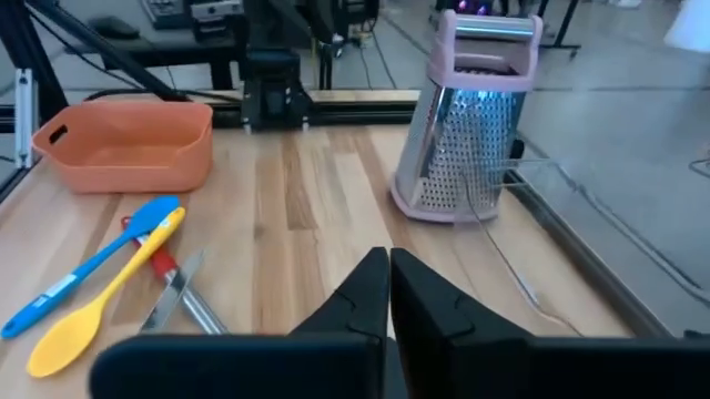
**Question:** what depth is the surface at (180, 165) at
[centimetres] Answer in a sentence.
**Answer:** The z-distance from the camera to the surface at (180, 165) is 47.9 cm.

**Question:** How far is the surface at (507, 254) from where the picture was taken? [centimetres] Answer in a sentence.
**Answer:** Relative to the camera, the surface at (507, 254) sits at a depth of 47.3 cm.

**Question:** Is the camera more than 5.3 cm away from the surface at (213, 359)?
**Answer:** No

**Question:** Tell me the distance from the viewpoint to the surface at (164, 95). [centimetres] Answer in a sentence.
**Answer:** The range from the camera to the surface at (164, 95) is 62.0 cm.

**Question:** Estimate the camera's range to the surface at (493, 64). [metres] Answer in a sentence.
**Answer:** The distance from the camera to the surface at (493, 64) is 0.435 m.

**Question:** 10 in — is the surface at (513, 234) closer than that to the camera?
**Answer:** No

